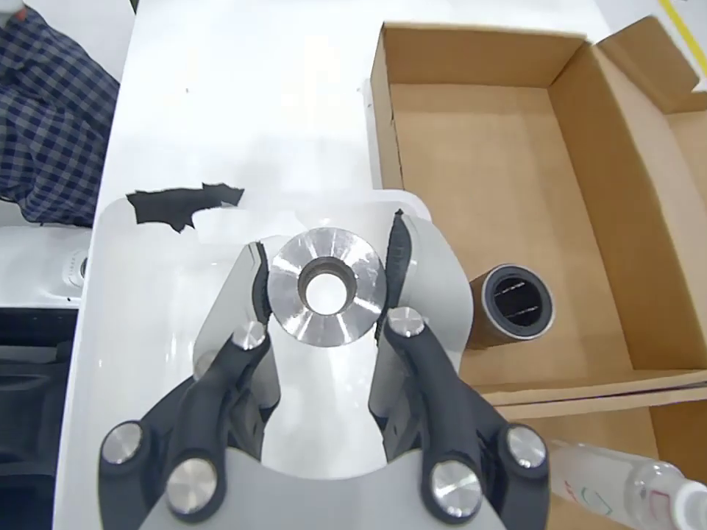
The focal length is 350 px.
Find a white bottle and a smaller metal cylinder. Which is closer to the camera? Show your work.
White bottle: at (647, 495), depth ≈ 16.5 cm
Smaller metal cylinder: at (513, 306), depth ≈ 24.5 cm
Compare the depths: 16.5 < 24.5
Answer: white bottle
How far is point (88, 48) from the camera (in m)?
1.073
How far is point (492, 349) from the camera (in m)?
0.284
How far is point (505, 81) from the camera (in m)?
0.376
